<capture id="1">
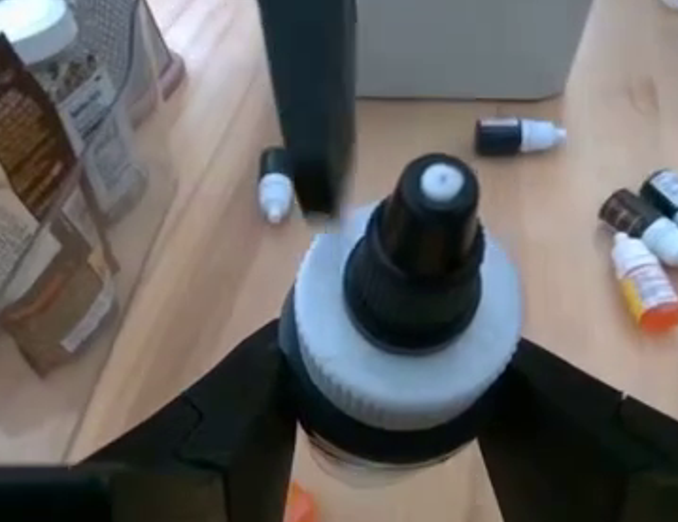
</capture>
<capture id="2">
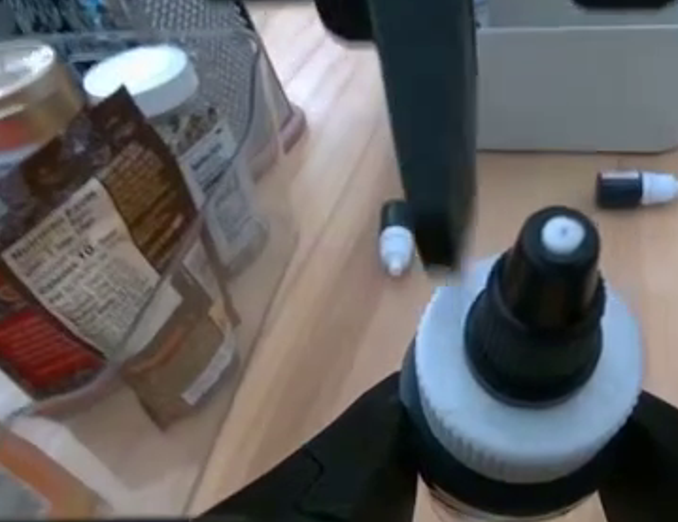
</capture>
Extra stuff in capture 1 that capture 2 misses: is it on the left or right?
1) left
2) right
2)
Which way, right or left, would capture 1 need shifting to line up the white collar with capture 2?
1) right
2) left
1)
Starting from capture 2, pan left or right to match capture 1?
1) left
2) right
2)
